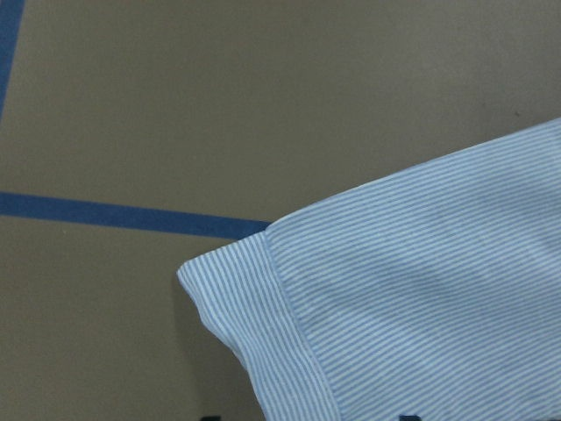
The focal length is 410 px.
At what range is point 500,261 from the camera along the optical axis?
199 mm

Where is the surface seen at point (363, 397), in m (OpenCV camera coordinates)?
(0.036, 0.081, 0.178)

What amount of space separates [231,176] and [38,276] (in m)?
0.090

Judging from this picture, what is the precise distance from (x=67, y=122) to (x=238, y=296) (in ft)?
0.345

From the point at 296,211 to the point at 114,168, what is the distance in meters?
0.082

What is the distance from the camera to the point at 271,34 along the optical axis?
19.8 centimetres

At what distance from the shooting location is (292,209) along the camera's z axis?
18.8 centimetres

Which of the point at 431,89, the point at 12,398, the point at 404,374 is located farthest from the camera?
the point at 431,89

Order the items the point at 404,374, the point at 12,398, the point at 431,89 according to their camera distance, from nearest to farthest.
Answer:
the point at 12,398 → the point at 404,374 → the point at 431,89

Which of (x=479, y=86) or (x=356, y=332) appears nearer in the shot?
(x=356, y=332)

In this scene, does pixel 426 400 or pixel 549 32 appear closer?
pixel 426 400

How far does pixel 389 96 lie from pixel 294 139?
55 millimetres

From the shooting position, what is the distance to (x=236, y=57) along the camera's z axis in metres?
0.193

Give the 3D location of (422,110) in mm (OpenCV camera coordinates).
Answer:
(72, -52, 207)

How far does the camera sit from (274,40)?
19.7 centimetres

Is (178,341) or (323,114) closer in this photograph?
(178,341)

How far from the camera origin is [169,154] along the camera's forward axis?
0.595 ft

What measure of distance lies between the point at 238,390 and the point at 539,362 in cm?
14.6

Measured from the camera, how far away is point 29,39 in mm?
177

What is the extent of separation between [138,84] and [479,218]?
17.5 centimetres

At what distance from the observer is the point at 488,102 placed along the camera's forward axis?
215 millimetres

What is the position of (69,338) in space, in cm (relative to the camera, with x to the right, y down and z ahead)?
(-8.5, 5.1, 16.5)

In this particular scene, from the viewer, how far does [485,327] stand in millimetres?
195
